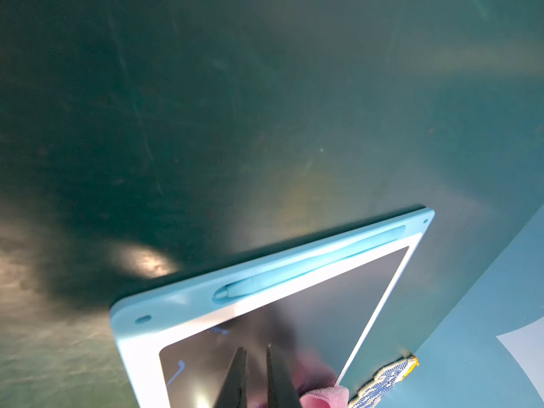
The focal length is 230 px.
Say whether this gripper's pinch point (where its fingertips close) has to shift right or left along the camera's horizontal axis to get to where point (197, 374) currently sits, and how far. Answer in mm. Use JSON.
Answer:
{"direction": "left", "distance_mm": 29}

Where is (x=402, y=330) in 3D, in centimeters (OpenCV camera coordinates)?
(17.8, 16.3, 31.9)

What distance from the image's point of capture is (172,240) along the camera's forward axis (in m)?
0.068

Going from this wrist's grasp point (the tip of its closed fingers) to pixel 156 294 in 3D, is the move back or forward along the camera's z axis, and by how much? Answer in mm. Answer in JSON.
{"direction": "back", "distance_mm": 23}

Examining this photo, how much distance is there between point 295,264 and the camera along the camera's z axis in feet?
0.339

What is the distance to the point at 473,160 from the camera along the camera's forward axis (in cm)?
16.1

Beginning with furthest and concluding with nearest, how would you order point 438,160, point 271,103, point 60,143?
point 438,160 → point 271,103 → point 60,143

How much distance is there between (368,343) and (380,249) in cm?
17.3

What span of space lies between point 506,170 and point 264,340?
9.47 inches

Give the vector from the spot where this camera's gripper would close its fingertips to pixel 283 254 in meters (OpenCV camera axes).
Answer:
(0.010, -0.033, 0.004)

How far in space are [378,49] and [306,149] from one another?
36 mm

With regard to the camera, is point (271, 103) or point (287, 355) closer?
point (271, 103)

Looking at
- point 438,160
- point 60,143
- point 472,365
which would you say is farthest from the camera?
point 472,365

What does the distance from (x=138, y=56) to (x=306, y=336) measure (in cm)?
15.8

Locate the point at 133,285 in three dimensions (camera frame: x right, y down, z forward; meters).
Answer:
(-0.043, 0.024, 0.068)

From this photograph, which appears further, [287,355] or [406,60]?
[287,355]

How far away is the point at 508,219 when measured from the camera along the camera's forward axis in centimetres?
32.2

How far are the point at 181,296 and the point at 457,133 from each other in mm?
157

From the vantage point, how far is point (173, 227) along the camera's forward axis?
6.6 cm

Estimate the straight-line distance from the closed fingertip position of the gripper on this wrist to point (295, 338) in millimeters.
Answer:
56

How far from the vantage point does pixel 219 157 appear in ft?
0.211

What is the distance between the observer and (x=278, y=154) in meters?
0.075

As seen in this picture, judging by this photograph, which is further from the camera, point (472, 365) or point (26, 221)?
point (472, 365)

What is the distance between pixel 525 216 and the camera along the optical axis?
374 mm

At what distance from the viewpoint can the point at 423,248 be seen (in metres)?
0.197

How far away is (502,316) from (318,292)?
0.555 metres

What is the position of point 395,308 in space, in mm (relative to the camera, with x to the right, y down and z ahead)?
(128, 103, 243)
